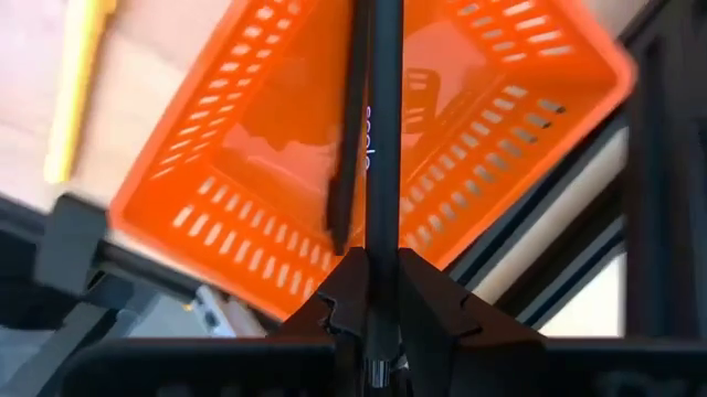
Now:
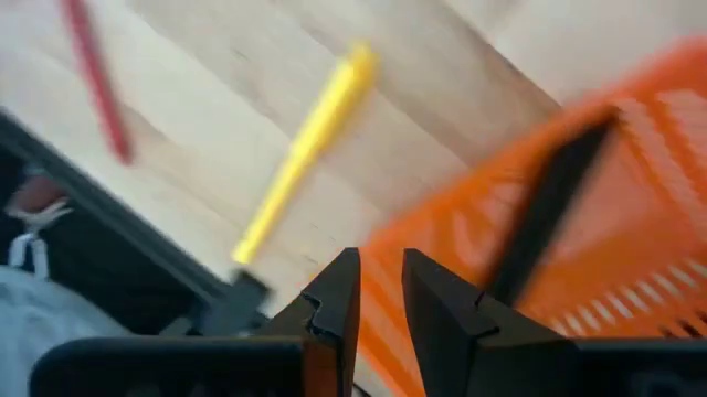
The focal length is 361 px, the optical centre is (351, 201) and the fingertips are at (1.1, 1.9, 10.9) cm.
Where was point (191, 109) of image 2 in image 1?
out of view
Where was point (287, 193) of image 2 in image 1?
[85, 75]
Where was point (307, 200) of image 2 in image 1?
[110, 82]
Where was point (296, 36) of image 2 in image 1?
out of view
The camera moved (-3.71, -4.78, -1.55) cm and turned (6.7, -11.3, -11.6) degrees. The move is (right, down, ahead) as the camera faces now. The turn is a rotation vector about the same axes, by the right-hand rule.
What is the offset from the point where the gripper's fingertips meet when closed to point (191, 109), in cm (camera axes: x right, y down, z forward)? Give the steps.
Same point in image 1: out of view, so can't triangulate
Depth ≈ 19.0 cm
Right of the camera = (x − centre x) × depth / focal length = (191 − 351) × 19.0 / 361 = -8.4 cm
Down from the camera = (y − centre y) × depth / focal length = (109 − 201) × 19.0 / 361 = -4.8 cm
From the fingertips = (right, down, depth) − fingertips = (-8.4, -4.8, 19.0) − (1.1, 1.9, 10.9) = (-9.5, -6.7, 8.1) cm
Between the fingers? no
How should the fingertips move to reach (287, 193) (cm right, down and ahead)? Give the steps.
Same point in image 1: (85, 75)
Lens distortion: small
Without the rotation = (85, 75) rotated by (-6.7, 11.3, 11.6) degrees = (210, 94)
Parallax in y = 94 − 193 = -99 px
Pixels from centre = 94 − 201 = -107 px
Depth = (focal length × move down − pixels from centre × move ahead) / parallax = (361 × (-4.78) − (-107) × (-1.55)) / (-99) = (-1725.58 − 165.85) / (-99) = -1891.43 / (-99) = 19.1 cm
Right of the camera = (x − centre x) × depth / focal length = (287 − 351) × 19.1 / 361 = -3.4 cm
Down from the camera = (y − centre y) × depth / focal length = (193 − 201) × 19.1 / 361 = -0.4 cm
From the fingertips = (right, down, depth) − fingertips = (-3.4, -0.4, 19.1) − (1.1, 1.9, 10.9) = (-4.5, -2.3, 8.2) cm
Between the fingers? no
